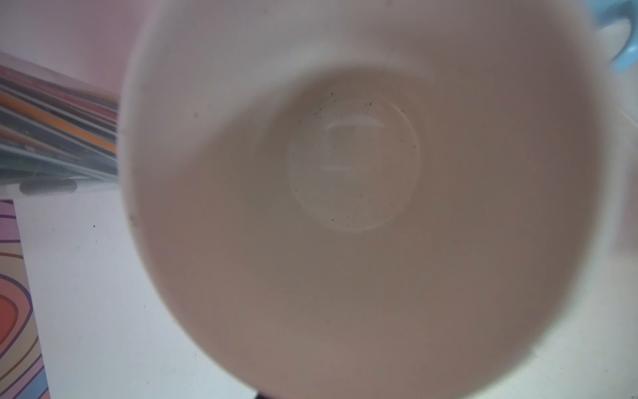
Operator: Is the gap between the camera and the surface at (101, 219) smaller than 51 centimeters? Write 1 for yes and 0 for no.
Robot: 1
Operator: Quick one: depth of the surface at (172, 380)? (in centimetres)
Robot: 26.7 centimeters, roughly.
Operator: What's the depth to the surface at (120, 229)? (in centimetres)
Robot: Somewhere near 25.3 centimeters.
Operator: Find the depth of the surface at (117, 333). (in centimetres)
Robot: Approximately 26.5 centimeters.
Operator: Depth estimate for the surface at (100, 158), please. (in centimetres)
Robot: Its depth is about 17.6 centimeters.
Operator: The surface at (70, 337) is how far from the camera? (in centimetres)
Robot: Roughly 26.9 centimeters.
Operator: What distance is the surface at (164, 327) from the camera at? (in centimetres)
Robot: It's roughly 26.2 centimeters from the lens.
